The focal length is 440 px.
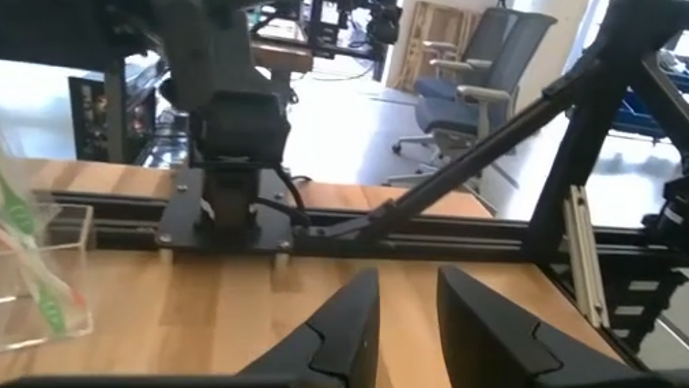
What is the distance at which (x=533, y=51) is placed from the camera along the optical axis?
2147mm

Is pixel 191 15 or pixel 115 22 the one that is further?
pixel 115 22

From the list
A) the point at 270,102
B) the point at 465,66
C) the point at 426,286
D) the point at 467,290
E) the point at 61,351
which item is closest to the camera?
the point at 467,290

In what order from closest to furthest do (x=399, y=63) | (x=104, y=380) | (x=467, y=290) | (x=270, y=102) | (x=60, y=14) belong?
(x=104, y=380), (x=467, y=290), (x=60, y=14), (x=270, y=102), (x=399, y=63)

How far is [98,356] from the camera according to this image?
31.2 centimetres

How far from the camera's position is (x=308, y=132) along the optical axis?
10.510 feet

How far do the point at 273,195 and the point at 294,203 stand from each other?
27 mm

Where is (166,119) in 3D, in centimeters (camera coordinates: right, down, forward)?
(-96.6, -40.7, 247.8)

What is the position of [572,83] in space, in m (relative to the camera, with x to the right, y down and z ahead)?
(0.228, -0.110, 0.428)

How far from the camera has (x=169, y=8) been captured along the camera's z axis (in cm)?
18.3

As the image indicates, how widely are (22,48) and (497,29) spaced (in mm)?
2866

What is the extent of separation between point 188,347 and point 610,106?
0.45 meters

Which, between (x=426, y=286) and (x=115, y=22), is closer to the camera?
(x=115, y=22)

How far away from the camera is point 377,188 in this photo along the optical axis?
2.105 feet

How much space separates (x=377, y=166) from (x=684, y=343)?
1848 mm

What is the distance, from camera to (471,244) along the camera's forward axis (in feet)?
1.67

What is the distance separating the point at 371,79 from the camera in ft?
15.63

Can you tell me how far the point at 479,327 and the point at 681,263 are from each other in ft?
2.16

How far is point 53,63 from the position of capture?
22.9 cm

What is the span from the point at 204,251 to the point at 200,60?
9.67 inches

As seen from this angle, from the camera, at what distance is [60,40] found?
224 mm

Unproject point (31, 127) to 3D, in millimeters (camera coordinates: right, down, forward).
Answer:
(-1743, -371, 2568)

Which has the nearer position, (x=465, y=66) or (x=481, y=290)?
(x=481, y=290)
